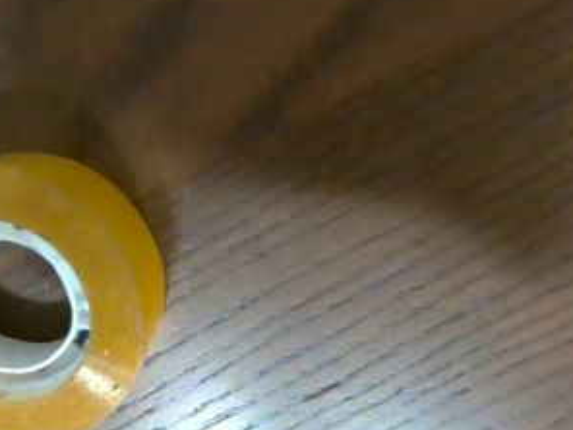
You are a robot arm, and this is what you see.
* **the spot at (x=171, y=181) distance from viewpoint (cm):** 12.2
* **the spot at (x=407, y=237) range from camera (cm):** 12.3
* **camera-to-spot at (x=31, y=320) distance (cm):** 12.7
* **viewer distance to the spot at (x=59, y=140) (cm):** 12.0
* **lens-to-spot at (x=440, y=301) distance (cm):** 12.5
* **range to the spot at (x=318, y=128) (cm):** 11.9
